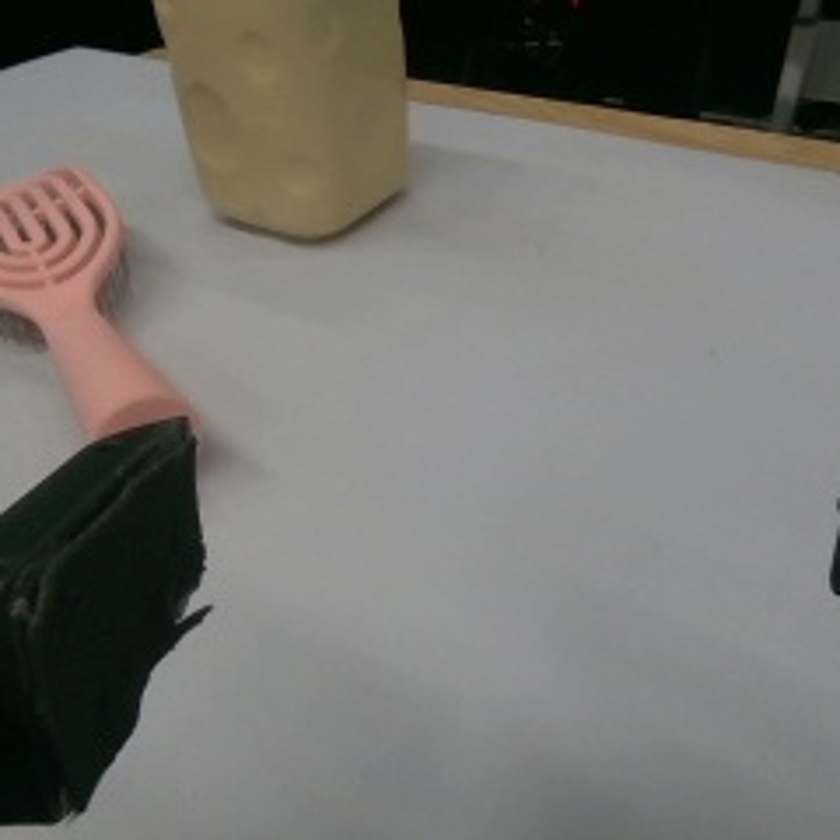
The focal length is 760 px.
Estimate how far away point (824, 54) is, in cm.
149.4
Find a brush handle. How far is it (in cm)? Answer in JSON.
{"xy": [124, 397], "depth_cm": 21.2}
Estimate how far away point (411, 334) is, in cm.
28.8
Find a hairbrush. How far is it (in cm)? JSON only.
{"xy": [22, 243], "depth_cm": 29.6}
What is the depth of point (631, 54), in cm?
174.7
